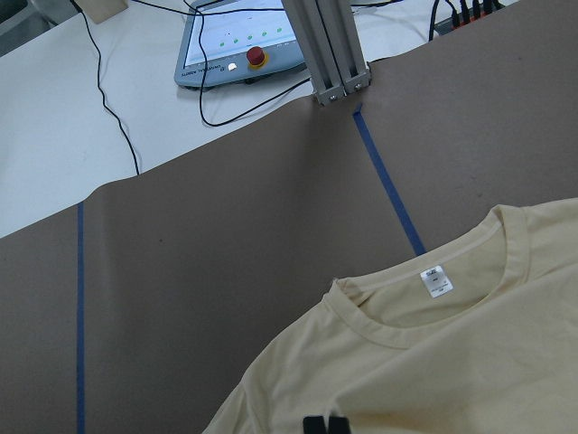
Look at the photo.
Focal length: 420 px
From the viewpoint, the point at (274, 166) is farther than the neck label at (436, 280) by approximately 0.119 meters.
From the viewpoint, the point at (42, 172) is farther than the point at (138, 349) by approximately 0.352 meters.
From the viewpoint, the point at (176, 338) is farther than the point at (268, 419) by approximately 0.068 meters.
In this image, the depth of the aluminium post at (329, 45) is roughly 0.444 meters.
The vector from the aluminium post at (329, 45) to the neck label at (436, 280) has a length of 0.265 meters.
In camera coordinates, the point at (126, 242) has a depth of 0.533 meters.
